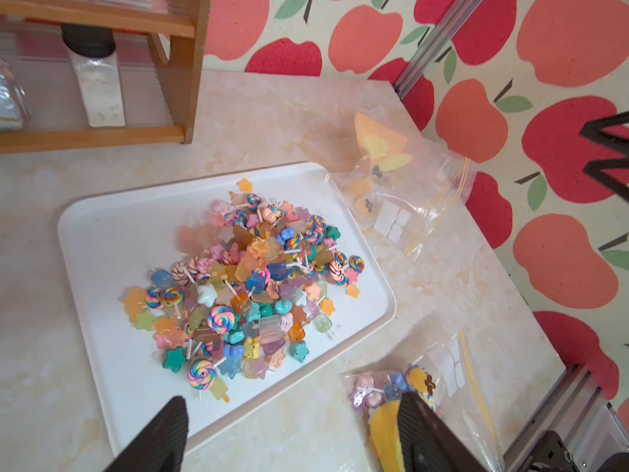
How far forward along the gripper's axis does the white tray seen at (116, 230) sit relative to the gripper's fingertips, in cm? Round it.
Roughly 23 centimetres.
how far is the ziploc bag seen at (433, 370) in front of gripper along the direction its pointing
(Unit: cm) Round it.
Roughly 20 centimetres.
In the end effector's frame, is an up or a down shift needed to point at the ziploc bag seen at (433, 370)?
Down.
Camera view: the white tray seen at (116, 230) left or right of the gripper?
Left.
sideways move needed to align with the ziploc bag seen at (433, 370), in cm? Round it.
Right: 19 centimetres.
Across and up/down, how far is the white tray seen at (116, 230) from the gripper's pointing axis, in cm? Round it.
Left: 20 centimetres and down: 4 centimetres.
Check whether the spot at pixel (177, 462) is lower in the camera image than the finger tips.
Yes.
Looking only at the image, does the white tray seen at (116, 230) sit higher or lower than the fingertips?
Higher.
